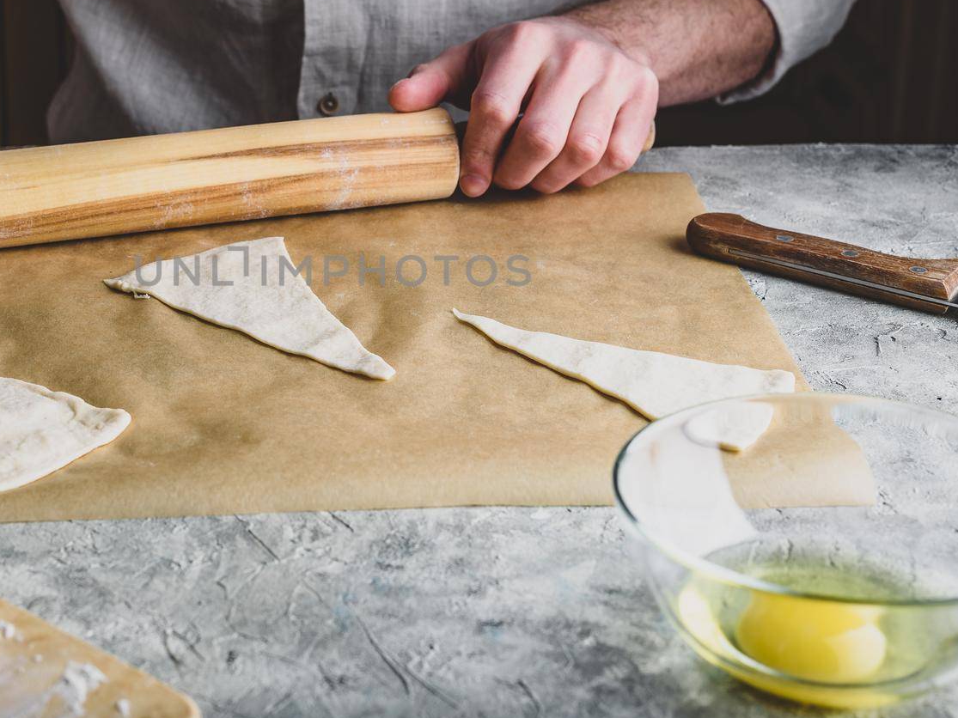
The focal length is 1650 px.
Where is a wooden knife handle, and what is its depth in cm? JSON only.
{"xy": [828, 259], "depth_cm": 72.4}
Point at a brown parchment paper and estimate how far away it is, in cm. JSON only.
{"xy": [323, 413], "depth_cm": 64.1}
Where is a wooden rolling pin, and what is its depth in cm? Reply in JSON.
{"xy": [167, 183], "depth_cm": 77.7}
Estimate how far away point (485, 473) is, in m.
0.603
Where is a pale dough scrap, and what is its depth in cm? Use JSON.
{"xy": [643, 375], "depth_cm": 65.8}
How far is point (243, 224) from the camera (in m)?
0.804
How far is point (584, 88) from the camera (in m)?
0.803
